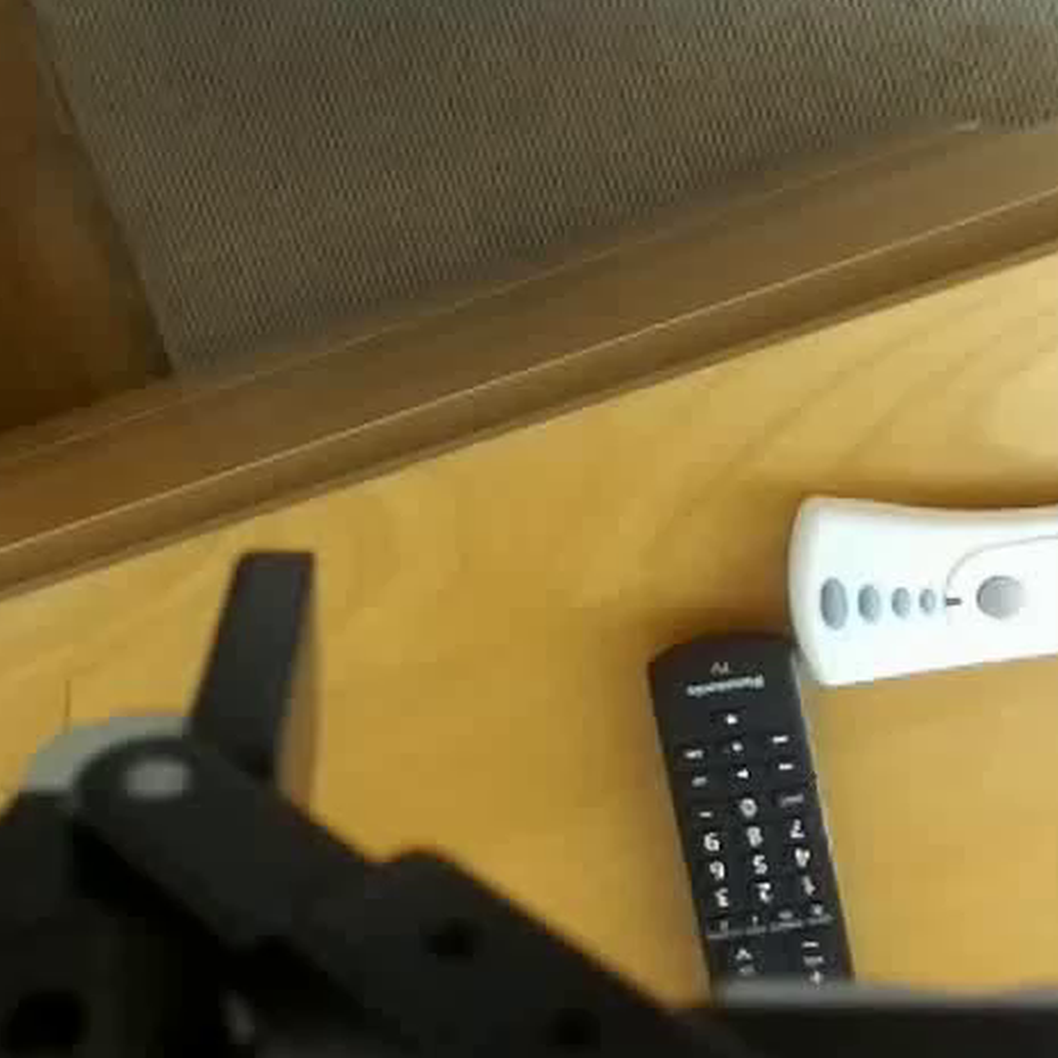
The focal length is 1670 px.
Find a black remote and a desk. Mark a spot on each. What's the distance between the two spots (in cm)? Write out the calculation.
Black remote: at (751, 822), depth ≈ 56.0 cm
Desk: at (481, 674), depth ≈ 58.6 cm
Difference across the image ≈ 10.1 cm
Depth difference = 58.6 - 56.0 = 2.6 cm
Straight-line distance = √(difference across the image² + depth difference²) = √(10.1² + 2.6²) = 10.4 cm
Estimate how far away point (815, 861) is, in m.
0.561
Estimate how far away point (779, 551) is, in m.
0.565
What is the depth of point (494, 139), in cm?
131.6
